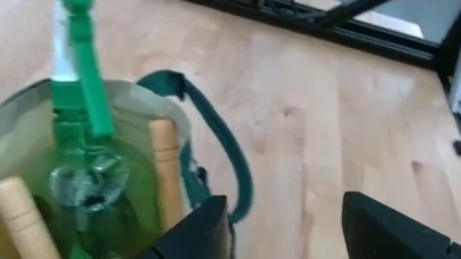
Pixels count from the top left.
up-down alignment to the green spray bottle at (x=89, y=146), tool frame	Down by 3.2 centimetres.
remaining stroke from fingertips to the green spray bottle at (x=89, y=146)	12.7 centimetres.
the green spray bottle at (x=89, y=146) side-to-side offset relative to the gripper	Left by 10.5 centimetres.
